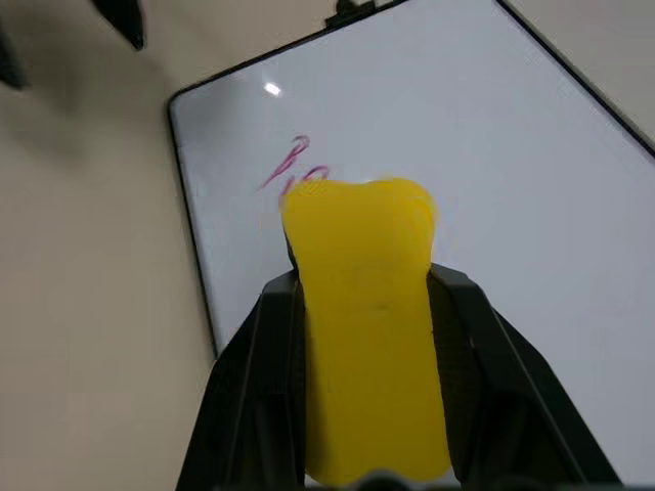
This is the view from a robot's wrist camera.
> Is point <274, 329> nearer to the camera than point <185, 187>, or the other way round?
point <274, 329>
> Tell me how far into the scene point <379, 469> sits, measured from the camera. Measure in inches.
3.0
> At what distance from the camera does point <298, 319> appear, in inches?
3.1
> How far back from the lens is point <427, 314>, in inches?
3.4
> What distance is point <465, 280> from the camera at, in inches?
3.3
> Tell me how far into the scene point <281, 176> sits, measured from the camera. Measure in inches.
7.7
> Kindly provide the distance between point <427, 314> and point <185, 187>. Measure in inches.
6.1
